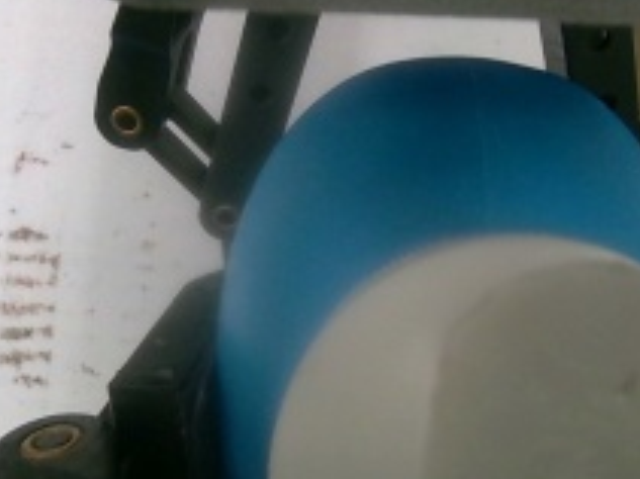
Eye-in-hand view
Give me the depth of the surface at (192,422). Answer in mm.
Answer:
74
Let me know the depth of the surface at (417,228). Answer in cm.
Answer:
6.4
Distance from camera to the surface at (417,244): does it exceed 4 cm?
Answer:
yes
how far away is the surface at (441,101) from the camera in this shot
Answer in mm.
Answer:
75
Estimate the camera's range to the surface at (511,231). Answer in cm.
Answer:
6.2
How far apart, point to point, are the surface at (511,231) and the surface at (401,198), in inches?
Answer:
0.5
